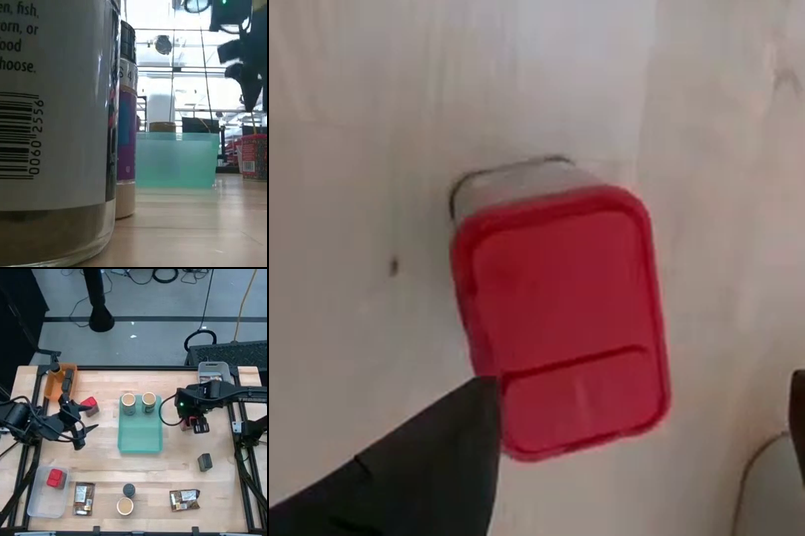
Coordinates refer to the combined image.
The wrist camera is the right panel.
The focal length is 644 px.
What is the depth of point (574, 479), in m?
0.258
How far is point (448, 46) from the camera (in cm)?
20.4
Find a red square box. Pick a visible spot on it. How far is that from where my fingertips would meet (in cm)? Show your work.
Where the fingertips would meet: pixel (642, 401), depth ~ 10.9 cm
Red square box: pixel (558, 319), depth ~ 15.0 cm
Forward = object depth - fingertip depth = 15.0 - 10.9 = 4.1 cm
Right of the fingertips ~ -1.6 cm
Down from the fingertips ~ -1.2 cm
Total distance = sqrt(forward**2 + right**2 + down**2) = sqrt(4.1**2 + (-1.6)**2 + (-1.2)**2) = 4.6 cm
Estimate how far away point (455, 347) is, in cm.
23.3
